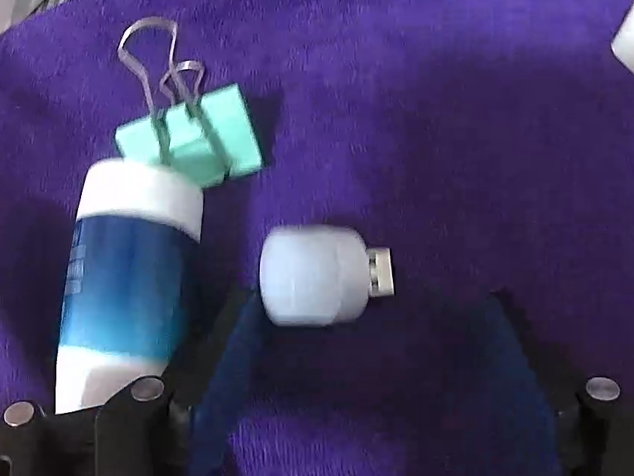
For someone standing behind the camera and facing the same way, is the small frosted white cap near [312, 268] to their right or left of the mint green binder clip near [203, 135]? right
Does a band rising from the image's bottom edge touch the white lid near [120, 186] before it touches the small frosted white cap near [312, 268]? no
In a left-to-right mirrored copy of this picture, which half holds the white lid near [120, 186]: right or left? right
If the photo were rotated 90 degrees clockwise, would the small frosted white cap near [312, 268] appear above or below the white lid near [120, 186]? below
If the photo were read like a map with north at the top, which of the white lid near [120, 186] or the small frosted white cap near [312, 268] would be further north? the white lid
